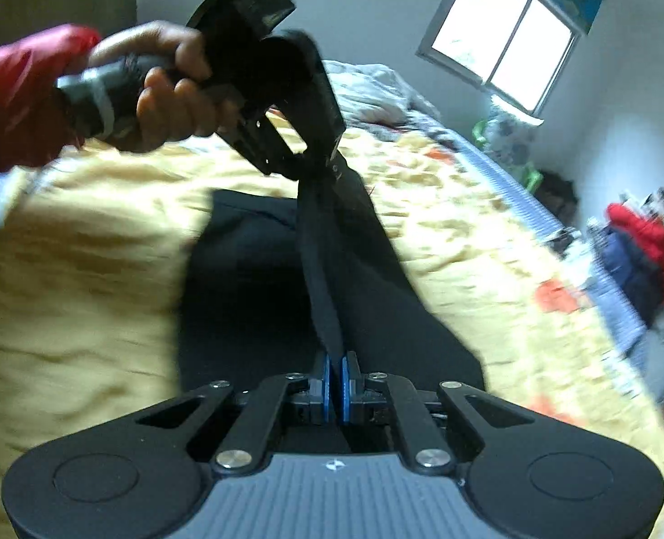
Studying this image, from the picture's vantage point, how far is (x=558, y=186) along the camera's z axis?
7.037 feet

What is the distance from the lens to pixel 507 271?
18.19 inches

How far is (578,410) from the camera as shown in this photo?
0.907 feet

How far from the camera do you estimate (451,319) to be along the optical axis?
31.9 centimetres

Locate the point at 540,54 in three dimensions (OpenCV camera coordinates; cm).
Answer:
(152.7, -160.5, 176.7)

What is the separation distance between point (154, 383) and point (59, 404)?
0.060 meters

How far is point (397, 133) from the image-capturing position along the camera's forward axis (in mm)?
988

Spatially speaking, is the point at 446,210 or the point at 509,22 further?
the point at 509,22

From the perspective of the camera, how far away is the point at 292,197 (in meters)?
0.379

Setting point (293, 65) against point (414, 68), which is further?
point (414, 68)

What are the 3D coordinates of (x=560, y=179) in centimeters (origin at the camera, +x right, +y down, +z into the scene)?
(182.3, -73.9, 220.3)

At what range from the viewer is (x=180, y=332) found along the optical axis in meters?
0.199

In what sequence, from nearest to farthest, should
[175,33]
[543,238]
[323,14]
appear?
1. [175,33]
2. [543,238]
3. [323,14]

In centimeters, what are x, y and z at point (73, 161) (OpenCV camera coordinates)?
(-29.0, -12.4, 28.4)

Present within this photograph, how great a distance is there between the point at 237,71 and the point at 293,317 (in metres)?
0.176

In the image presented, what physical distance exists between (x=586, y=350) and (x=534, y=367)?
6.95 inches

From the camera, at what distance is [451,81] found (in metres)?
1.909

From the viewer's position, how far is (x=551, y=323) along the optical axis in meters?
0.402

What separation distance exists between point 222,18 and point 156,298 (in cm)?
19.4

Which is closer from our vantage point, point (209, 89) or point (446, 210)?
point (209, 89)

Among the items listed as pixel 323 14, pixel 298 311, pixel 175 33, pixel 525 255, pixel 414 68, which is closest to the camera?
pixel 175 33

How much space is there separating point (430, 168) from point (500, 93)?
1.915 meters

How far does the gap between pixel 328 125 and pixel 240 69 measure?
7.2 cm
